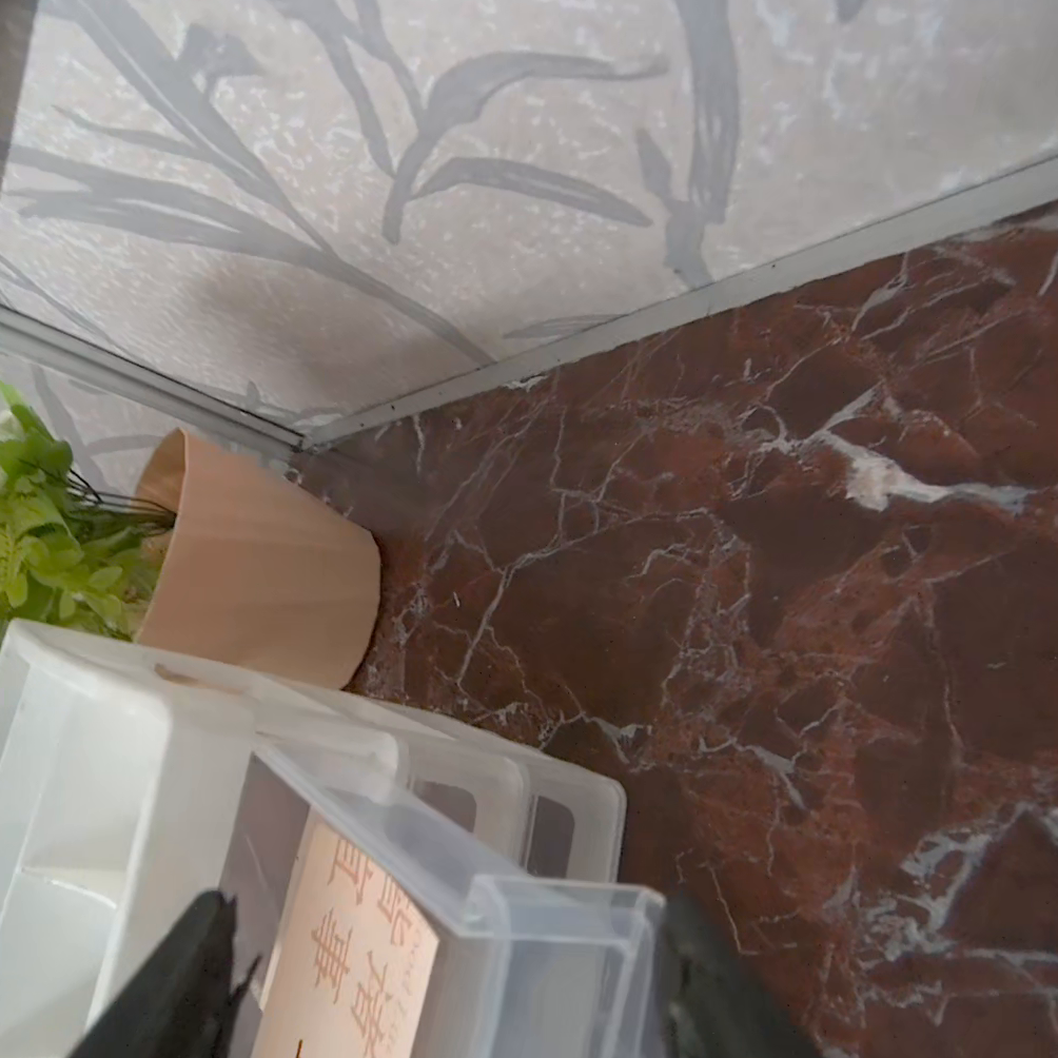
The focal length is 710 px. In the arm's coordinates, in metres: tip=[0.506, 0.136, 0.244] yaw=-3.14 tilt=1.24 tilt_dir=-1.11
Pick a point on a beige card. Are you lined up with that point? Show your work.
Beige card: pixel (357, 943)
Where the gripper would land if lowered vertically: (1052, 964)
Offset right in the image ≈ -0.164 m
Offset up in the image ≈ 0.005 m
Image right, in the arm's axes = (cos(yaw), sin(yaw)) = (cos(-3.14), sin(-3.14)) = (-1.000, -0.002)
Image up, in the arm's axes = (-sin(yaw), cos(yaw)) = (0.002, -1.000)
Move = offset right × image right + offset up × image up = -0.164 × (-1.000, -0.002) + 0.005 × (0.002, -1.000) = (0.164, -0.005) m
New position = tip + move = (0.506, 0.136) + (0.164, -0.005) = (0.670, 0.131) m
Length of the move = √(0.164² + (-0.005)²) = 0.164 m
Lined up (within 0.02 m)? 0.164 ≥ 0.02, so no
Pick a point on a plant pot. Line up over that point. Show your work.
Plant pot: pixel (266, 592)
Where the gripper would land if lowered vertically: (1052, 964)
Offset right in the image ≈ -0.364 m
Offset up in the image ≈ 0.221 m
Image right, in the arm's axes = (cos(yaw), sin(yaw)) = (cos(-3.14), sin(-3.14)) = (-1.000, -0.002)
Image up, in the arm's axes = (-sin(yaw), cos(yaw)) = (0.002, -1.000)
Move = offset right × image right + offset up × image up = -0.364 × (-1.000, -0.002) + 0.221 × (0.002, -1.000) = (0.364, -0.220) m
New position = tip + move = (0.506, 0.136) + (0.364, -0.220) = (0.870, -0.084) m
Length of the move = √(0.364² + (-0.220)²) = 0.425 m
Lined up before moving (within 0.02 m)? 0.425 ≥ 0.02, so no
